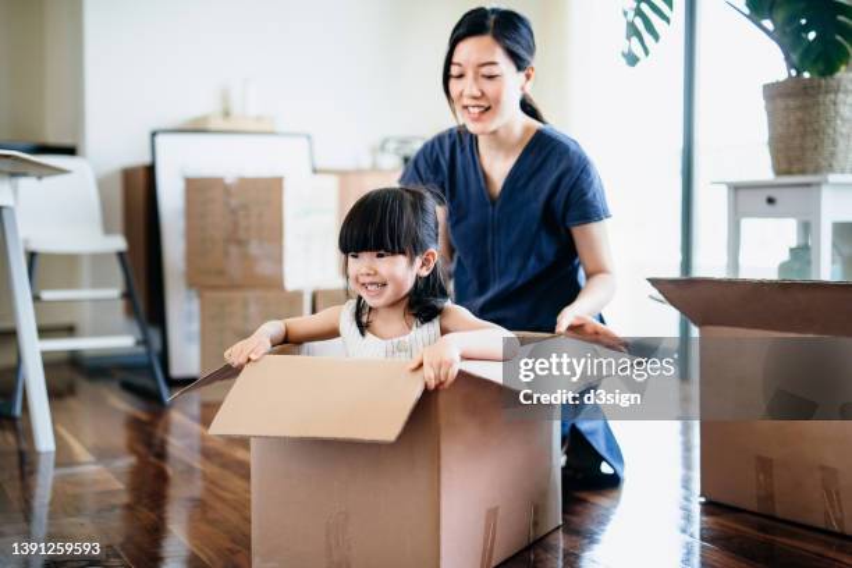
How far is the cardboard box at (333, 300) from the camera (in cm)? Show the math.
Edges: (313, 305), (348, 294)
Physical size ≈ 13.0 cm
Apparent size = √((348 − 313)² + (305 − 294)²) = 37 px
Focal length ≈ 1000 px
Distance from the camera = focal length × physical size / apparent size = 1000 × 13.0 / 37 = 351.4 cm
